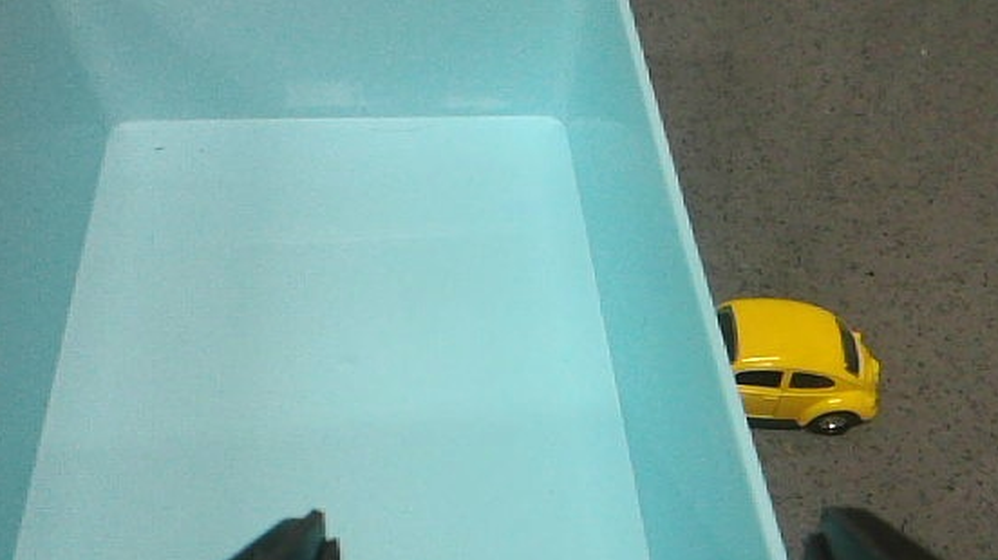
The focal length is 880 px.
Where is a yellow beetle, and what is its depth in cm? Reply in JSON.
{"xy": [807, 371], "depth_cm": 33.5}
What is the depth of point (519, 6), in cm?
39.5
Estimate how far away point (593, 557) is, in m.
0.319
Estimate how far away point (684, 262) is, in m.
0.273
